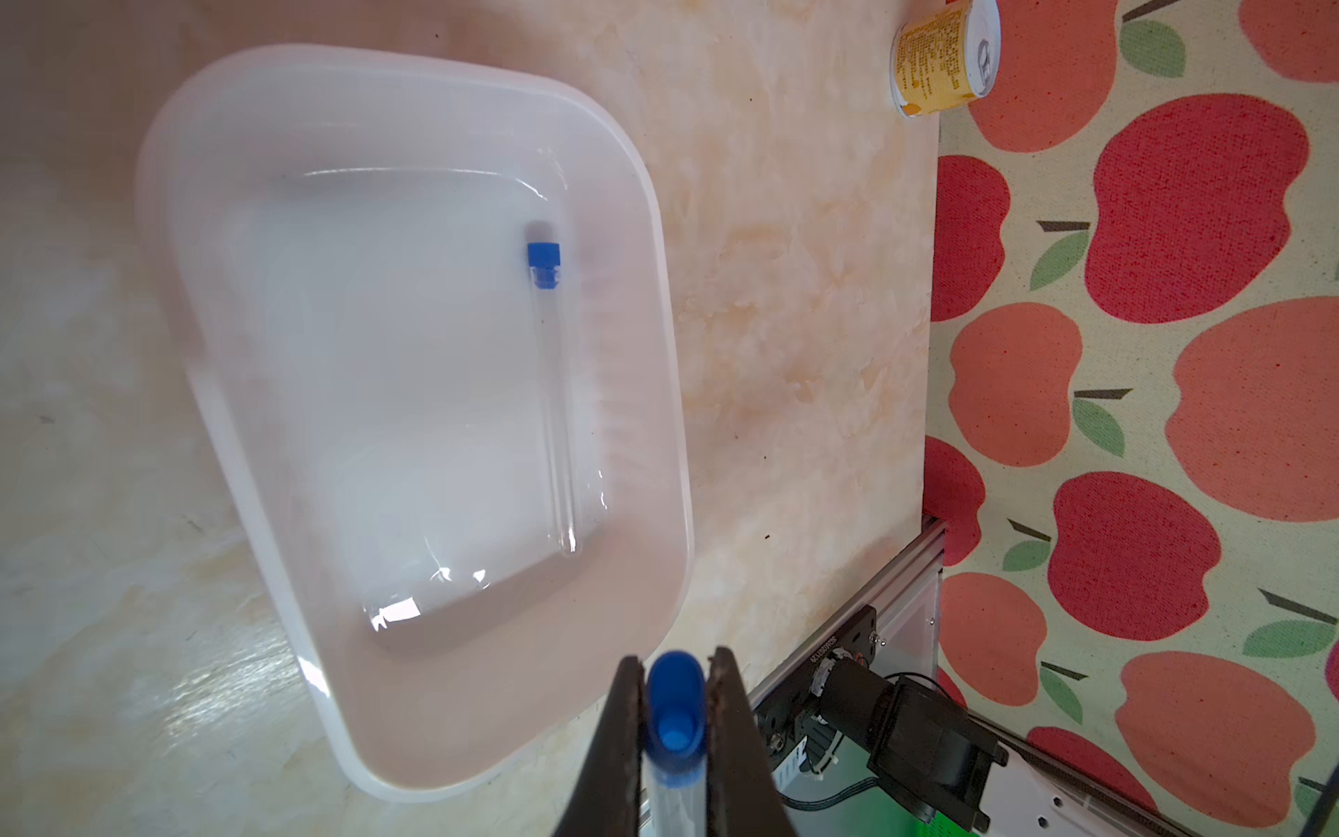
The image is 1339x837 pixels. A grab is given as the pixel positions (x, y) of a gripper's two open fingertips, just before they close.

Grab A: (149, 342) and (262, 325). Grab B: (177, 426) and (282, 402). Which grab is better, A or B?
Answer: B

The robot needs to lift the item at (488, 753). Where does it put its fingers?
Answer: [[210, 541], [324, 502]]

